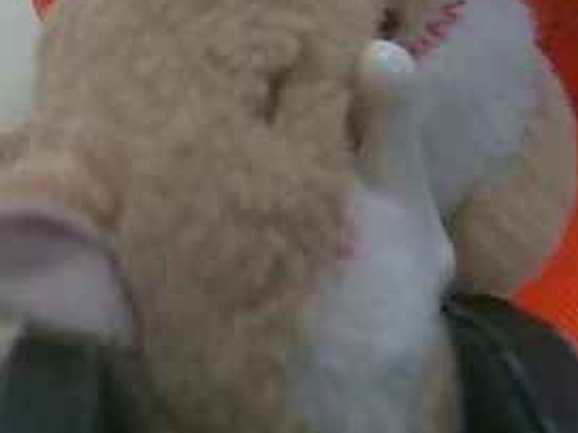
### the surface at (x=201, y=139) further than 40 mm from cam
yes

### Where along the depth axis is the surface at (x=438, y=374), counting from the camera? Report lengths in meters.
0.077

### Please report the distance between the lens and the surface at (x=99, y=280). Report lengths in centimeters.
7.3

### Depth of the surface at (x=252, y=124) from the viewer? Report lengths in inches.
3.0

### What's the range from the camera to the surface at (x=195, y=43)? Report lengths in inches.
3.1

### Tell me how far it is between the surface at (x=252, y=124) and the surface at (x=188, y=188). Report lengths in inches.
0.3

